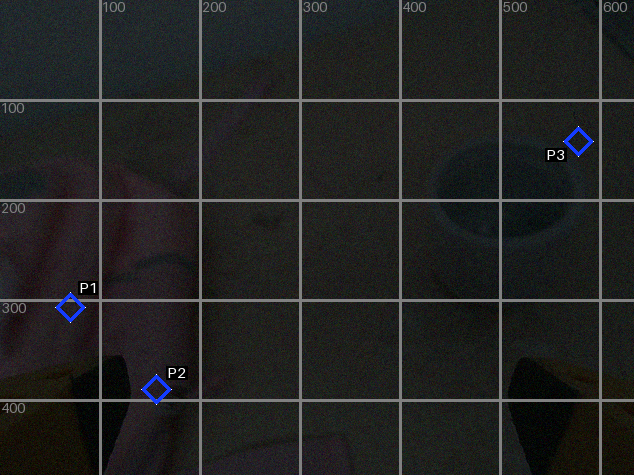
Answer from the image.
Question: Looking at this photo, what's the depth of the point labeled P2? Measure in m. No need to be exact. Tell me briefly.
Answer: Roughly 0.23 metres from the viewpoint.

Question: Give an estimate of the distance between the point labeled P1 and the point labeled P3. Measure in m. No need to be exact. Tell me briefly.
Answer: Around 0.38 metres.

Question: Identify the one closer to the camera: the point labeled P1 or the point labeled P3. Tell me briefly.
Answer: The point labeled P1, it seems.

